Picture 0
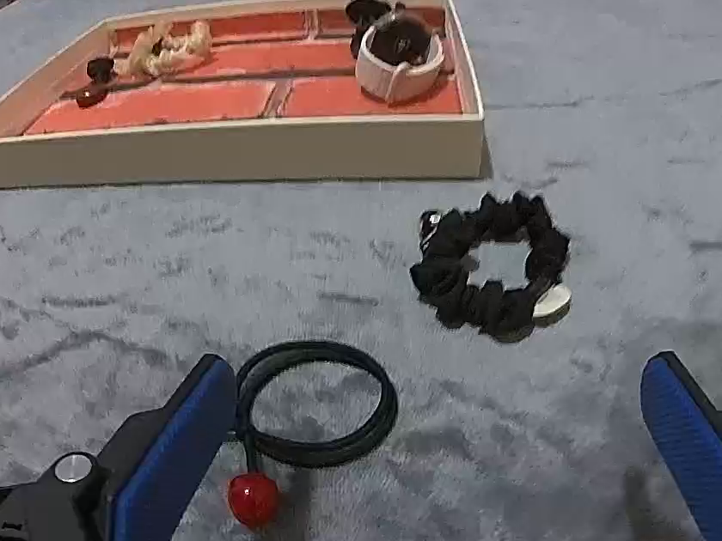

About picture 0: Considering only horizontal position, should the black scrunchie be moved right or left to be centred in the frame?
left
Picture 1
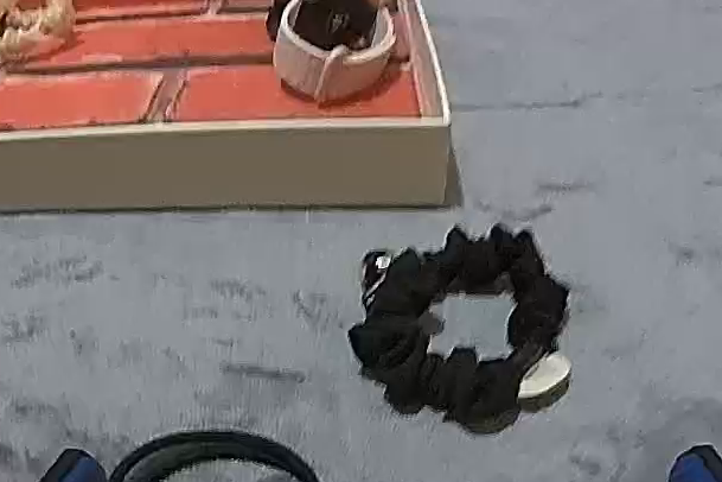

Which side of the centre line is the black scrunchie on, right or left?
right
